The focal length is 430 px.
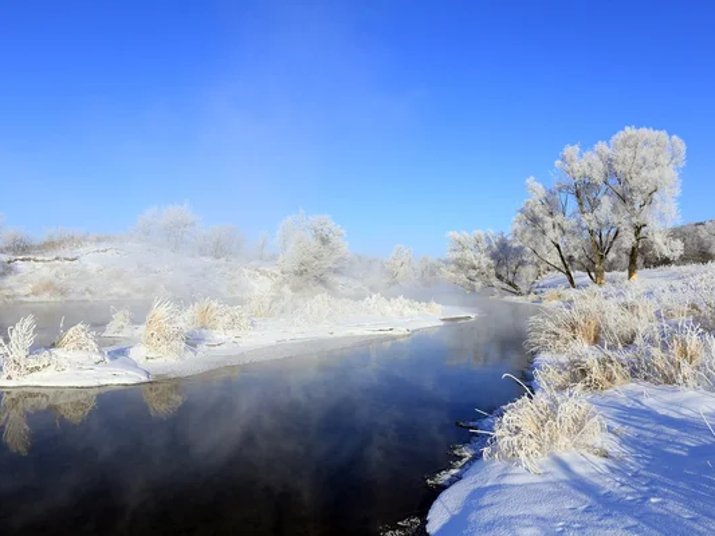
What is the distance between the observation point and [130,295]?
29684mm

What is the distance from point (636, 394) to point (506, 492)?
2.46 metres

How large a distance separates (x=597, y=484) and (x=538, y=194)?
1035 inches

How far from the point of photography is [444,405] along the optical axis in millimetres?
6431

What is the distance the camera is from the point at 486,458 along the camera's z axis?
402cm

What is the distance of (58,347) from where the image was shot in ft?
26.8

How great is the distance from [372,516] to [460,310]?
19.7 meters

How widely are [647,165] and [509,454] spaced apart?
80.4 feet

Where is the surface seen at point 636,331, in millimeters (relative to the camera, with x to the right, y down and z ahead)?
(4390, 1004, 6695)

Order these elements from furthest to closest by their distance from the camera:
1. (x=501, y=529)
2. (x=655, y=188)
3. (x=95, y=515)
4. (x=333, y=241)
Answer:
1. (x=333, y=241)
2. (x=655, y=188)
3. (x=95, y=515)
4. (x=501, y=529)

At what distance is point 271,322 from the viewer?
47.4 feet

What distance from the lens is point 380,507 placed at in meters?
3.59

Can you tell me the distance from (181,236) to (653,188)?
51.7 m

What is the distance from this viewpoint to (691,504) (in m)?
2.44

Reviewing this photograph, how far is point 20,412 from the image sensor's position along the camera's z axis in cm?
595

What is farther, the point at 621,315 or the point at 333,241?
the point at 333,241

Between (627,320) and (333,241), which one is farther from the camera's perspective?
(333,241)

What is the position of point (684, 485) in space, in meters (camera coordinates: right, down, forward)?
(2.05, 1.36, 2.65)

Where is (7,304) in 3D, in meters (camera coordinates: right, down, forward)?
(-17.42, 1.84, 21.85)

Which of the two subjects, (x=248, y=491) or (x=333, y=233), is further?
(x=333, y=233)

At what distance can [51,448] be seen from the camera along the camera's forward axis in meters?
4.74

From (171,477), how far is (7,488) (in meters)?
1.33

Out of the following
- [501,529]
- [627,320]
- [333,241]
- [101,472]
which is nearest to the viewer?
[501,529]
